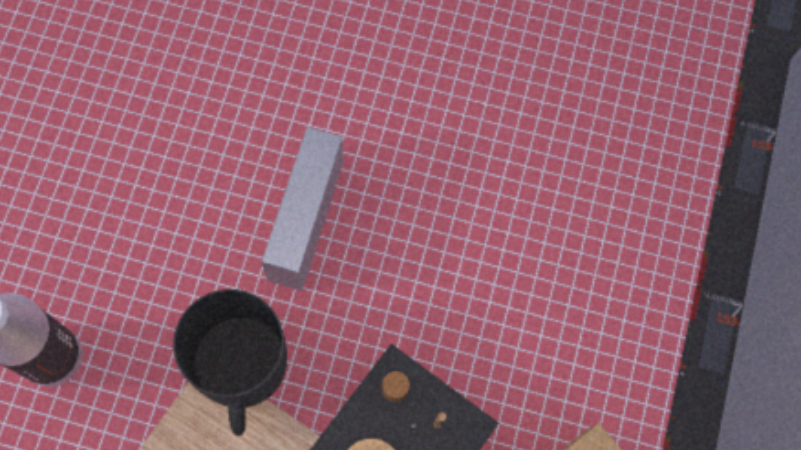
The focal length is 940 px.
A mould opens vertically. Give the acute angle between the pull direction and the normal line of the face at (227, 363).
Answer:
0 degrees
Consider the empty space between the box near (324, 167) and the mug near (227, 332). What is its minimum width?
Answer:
0.04 m
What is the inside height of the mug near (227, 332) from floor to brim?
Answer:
0.08 m
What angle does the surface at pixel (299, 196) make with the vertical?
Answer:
90 degrees
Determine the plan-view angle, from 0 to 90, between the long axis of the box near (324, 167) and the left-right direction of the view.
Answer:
74 degrees
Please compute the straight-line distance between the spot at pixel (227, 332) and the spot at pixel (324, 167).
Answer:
0.18 m
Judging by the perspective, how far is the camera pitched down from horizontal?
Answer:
70 degrees
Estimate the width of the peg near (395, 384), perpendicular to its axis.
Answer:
0.02 m
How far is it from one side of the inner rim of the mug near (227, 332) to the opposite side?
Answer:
0.09 m
